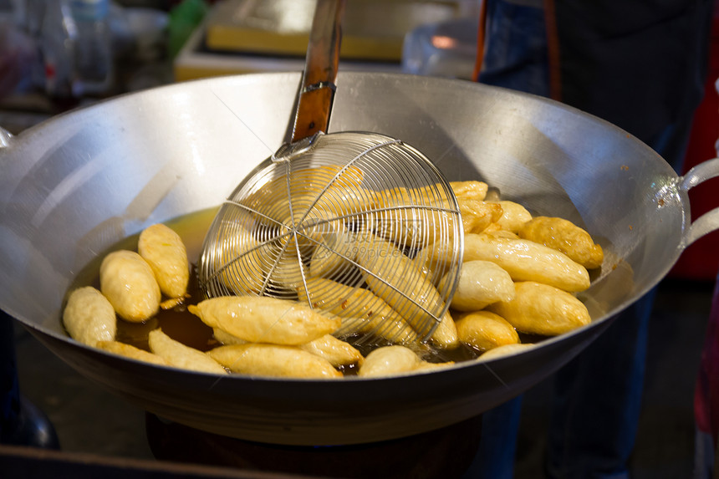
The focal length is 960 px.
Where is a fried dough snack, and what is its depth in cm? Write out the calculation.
Location: (314, 348)
Edges: (214, 334), (363, 356)
Apparent span = √((363 - 214)² + (356 - 334)²) = 151 px
True span ≈ 12.0 cm
Distance from the camera = focal length × true span / apparent span = 960 × 12.0 / 151 = 76.3 cm
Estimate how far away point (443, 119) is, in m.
0.986
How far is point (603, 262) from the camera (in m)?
0.846
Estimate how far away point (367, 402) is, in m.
0.615
